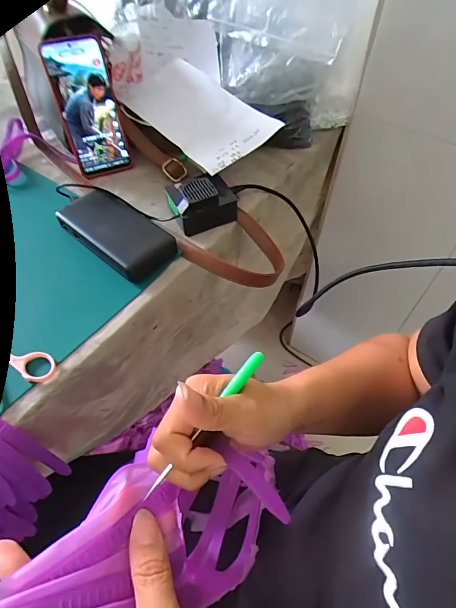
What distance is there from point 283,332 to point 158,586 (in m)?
1.127

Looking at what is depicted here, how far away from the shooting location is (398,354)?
37.5 centimetres

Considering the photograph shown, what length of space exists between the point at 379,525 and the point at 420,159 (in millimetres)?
619

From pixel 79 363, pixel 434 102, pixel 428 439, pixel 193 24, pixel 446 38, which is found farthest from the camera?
pixel 193 24

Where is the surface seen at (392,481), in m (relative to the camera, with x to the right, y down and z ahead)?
(0.099, 0.107, 0.223)

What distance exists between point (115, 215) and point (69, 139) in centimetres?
16.5

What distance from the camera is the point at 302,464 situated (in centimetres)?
43.9

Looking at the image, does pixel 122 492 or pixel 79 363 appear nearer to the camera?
pixel 122 492

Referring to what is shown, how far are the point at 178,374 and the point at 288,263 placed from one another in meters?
0.348

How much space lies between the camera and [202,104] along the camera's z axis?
53.9 centimetres

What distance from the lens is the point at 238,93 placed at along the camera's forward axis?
555 millimetres

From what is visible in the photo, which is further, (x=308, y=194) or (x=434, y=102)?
(x=308, y=194)

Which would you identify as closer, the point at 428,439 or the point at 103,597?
the point at 103,597

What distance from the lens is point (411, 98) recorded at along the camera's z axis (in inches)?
22.03

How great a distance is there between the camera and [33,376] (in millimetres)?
345

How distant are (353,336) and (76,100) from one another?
98.7cm

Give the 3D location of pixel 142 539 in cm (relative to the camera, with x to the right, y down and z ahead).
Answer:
(-4.8, 13.3, 21.0)

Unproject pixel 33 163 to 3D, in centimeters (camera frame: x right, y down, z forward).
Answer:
(-30.1, -21.7, 57.4)

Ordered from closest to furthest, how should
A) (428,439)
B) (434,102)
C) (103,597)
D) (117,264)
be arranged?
(103,597) < (428,439) < (117,264) < (434,102)

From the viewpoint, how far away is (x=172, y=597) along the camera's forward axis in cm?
19.0

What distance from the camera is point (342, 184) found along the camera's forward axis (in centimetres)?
70.2

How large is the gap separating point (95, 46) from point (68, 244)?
253 mm

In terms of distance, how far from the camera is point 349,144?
2.123ft
